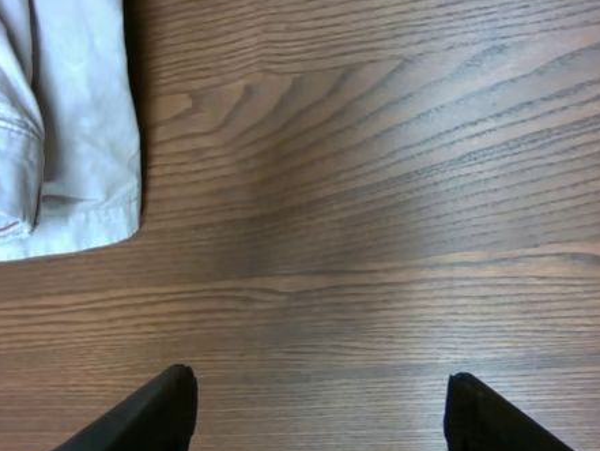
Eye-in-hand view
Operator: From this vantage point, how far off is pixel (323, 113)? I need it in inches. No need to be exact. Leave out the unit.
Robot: 10
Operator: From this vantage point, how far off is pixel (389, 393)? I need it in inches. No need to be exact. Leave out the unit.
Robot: 12
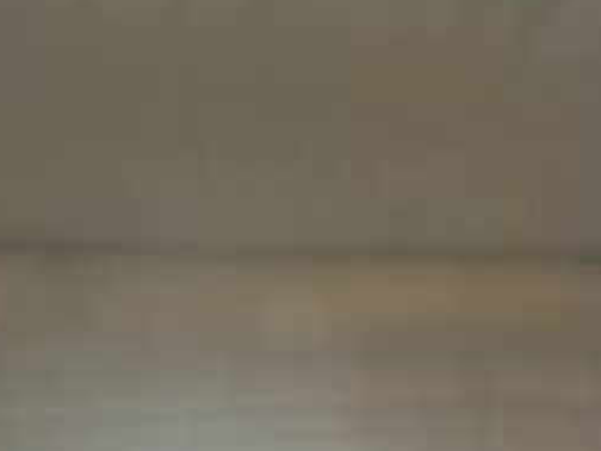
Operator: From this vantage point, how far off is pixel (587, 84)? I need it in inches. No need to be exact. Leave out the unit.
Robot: 26
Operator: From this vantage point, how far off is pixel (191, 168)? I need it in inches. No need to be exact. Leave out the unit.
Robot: 24
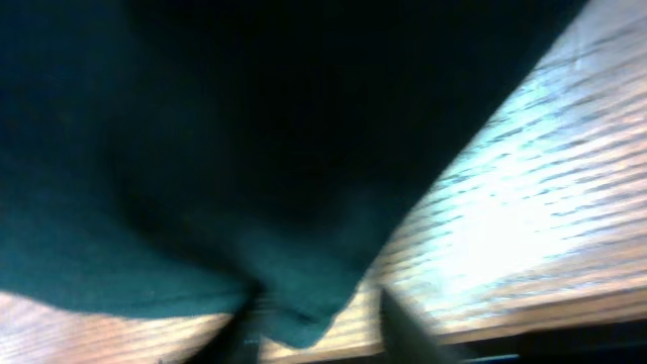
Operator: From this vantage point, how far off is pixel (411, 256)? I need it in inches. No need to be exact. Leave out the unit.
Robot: 4
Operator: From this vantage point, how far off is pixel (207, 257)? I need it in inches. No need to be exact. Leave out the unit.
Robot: 4
